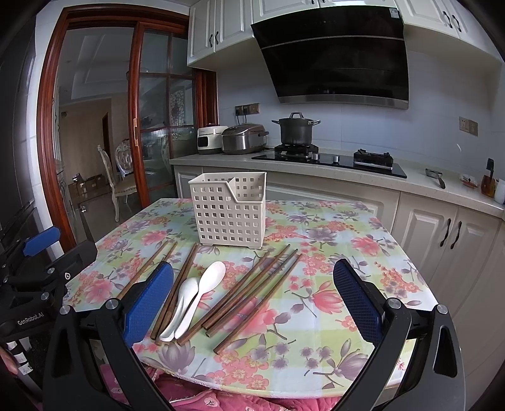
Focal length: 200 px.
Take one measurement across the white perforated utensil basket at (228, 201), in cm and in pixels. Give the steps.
Actual span ≈ 16.2 cm
Edges: (226, 244), (227, 172)
Span in the image = √((227 − 226)² + (244 − 172)²) = 72 px
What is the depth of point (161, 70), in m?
1.247
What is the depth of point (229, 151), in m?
1.325
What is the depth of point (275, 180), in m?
0.951
